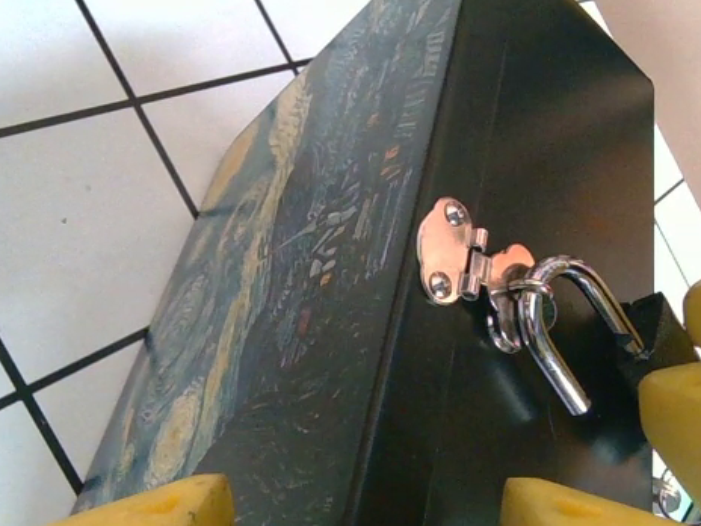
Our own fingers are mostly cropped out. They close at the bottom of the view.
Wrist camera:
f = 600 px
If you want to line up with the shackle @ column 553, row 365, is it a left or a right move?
Right
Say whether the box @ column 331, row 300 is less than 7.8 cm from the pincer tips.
Yes
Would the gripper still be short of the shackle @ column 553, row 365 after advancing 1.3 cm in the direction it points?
Yes
